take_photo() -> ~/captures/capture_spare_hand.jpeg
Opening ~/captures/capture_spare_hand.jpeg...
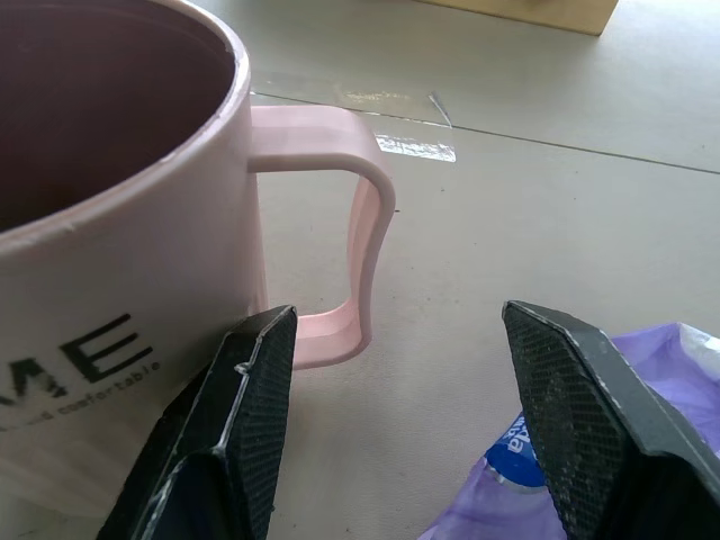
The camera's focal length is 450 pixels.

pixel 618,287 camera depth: 16.9 cm
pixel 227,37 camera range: 7.7 cm
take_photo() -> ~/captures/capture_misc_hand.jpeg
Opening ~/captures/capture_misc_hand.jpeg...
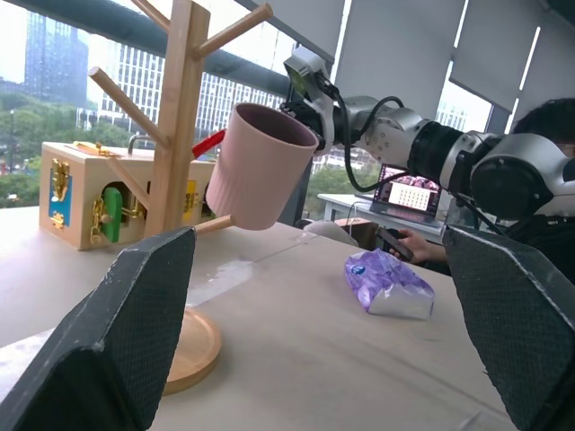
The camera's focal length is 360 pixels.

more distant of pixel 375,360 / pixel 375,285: pixel 375,285
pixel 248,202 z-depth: 30.8 cm
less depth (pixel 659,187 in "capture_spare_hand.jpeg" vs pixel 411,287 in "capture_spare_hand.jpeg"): pixel 411,287 in "capture_spare_hand.jpeg"
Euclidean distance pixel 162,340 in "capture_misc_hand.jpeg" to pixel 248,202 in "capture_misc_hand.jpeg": 23.7 cm
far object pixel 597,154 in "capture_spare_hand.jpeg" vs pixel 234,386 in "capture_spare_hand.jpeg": pixel 597,154 in "capture_spare_hand.jpeg"
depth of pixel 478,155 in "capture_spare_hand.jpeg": 21.9 cm
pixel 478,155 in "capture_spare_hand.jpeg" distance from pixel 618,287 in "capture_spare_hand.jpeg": 9.0 cm
